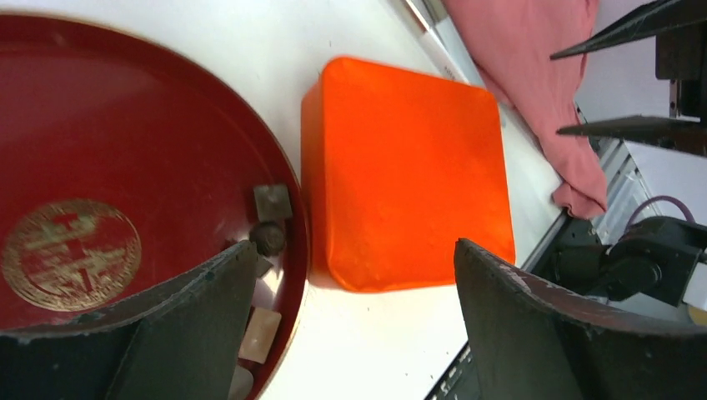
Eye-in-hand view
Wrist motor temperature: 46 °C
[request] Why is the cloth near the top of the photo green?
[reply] The cloth isn't green; it's pink.
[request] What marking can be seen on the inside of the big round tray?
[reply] It has a round gold-coloured emblem with a detailed design.
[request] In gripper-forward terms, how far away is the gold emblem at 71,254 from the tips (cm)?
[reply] 3.8
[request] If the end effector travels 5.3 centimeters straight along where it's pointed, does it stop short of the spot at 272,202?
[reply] yes
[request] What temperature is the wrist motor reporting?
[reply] 46 °C
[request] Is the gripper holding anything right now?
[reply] No, its dark fingers are open and don't appear to be gripping anything.
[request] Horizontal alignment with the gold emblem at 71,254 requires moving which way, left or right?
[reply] left
